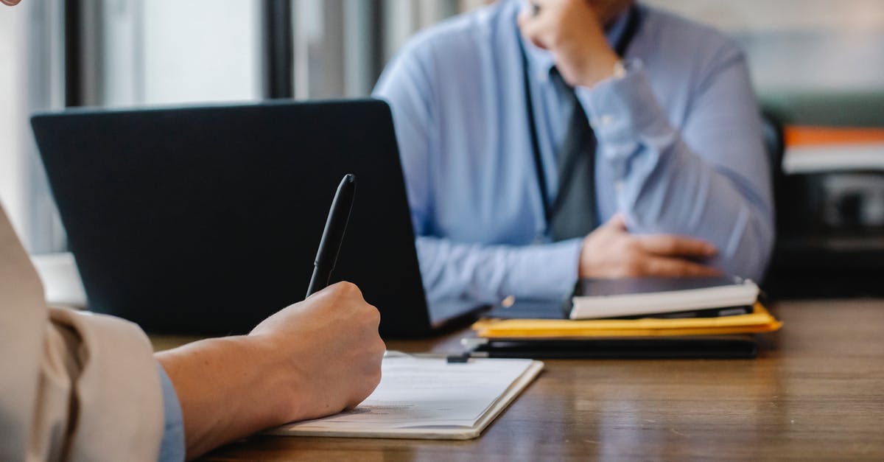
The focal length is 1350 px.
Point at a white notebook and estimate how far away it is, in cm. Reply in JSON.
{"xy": [427, 400], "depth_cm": 95.0}
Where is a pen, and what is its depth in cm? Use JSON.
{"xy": [332, 234], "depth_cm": 98.9}
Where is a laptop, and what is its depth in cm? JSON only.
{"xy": [233, 214], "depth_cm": 115.1}
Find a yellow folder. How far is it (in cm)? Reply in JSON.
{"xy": [629, 326], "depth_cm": 113.4}
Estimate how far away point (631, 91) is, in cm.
157.7
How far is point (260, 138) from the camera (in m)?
1.133
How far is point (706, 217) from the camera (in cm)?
165.3
